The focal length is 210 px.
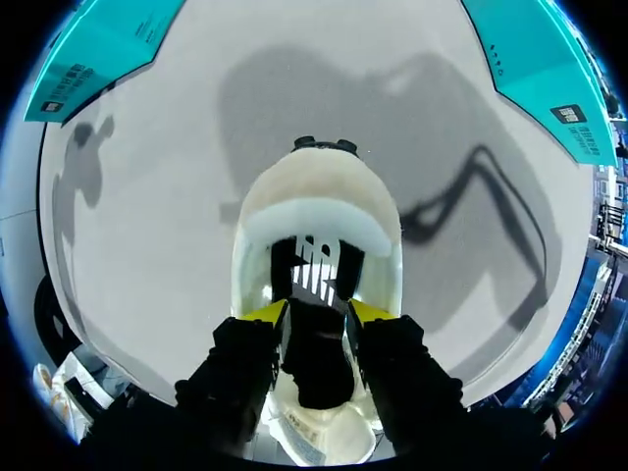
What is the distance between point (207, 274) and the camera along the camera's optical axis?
0.570 feet

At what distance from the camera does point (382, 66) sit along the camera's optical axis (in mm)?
140

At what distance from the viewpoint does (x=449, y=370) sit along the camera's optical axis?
20.8 centimetres

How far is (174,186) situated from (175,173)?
0.042 ft

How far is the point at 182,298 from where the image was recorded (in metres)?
0.180

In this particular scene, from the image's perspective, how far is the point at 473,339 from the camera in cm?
19.8

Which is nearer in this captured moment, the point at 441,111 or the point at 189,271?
the point at 441,111

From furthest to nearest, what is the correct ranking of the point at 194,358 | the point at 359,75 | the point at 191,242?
the point at 194,358, the point at 191,242, the point at 359,75

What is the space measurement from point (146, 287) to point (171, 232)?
0.307 feet

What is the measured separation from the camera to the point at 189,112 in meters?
0.145

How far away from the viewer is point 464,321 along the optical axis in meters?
0.190

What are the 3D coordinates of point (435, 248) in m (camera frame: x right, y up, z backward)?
(0.108, -0.021, -0.171)

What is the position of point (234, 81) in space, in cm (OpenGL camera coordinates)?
(-7.5, 12.9, -14.1)

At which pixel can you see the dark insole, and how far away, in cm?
(314, 270), 12.8 cm

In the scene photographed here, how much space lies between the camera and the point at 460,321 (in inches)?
7.46

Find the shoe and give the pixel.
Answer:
(320, 210)

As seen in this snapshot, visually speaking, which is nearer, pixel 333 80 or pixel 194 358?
pixel 333 80

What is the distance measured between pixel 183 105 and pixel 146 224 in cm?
12.6

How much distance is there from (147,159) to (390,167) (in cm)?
23.4
